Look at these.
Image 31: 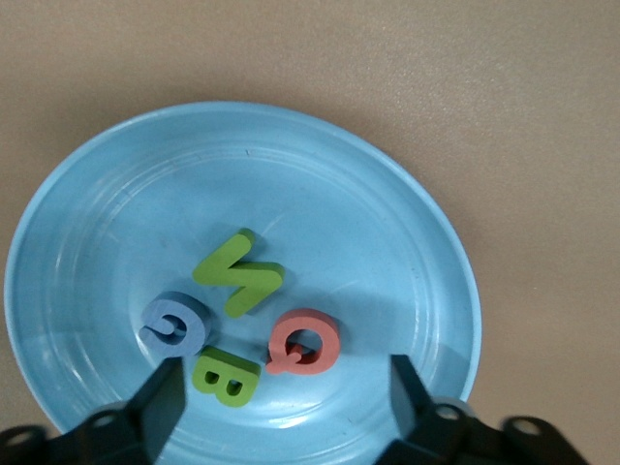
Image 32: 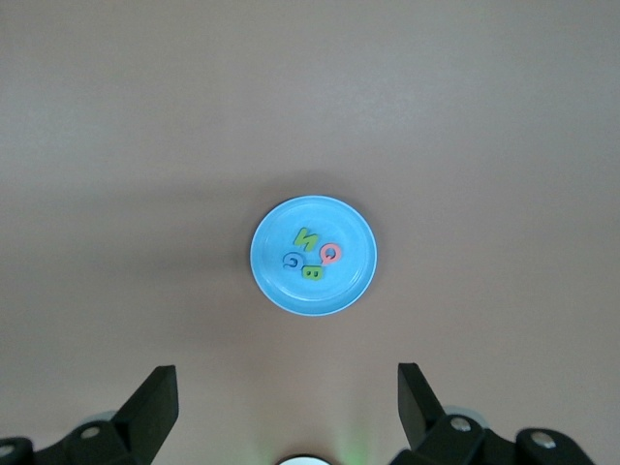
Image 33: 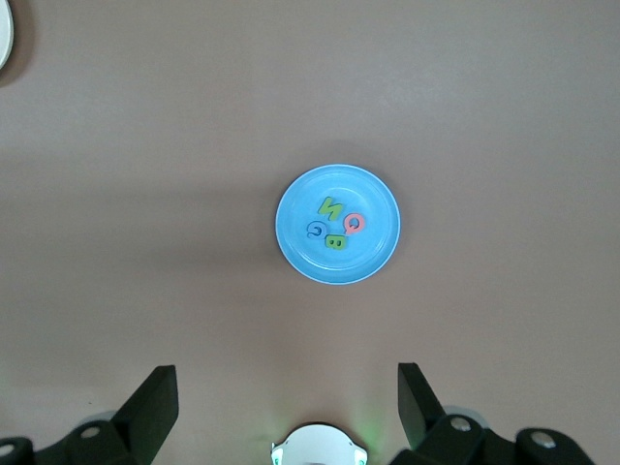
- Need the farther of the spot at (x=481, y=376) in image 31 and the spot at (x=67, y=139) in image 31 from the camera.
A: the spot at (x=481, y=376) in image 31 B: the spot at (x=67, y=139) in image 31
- A
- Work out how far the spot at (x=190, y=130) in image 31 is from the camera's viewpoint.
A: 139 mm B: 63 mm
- A
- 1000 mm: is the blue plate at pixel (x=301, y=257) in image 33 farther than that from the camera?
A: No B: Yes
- A
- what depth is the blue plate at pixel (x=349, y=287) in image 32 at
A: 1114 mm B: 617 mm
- B
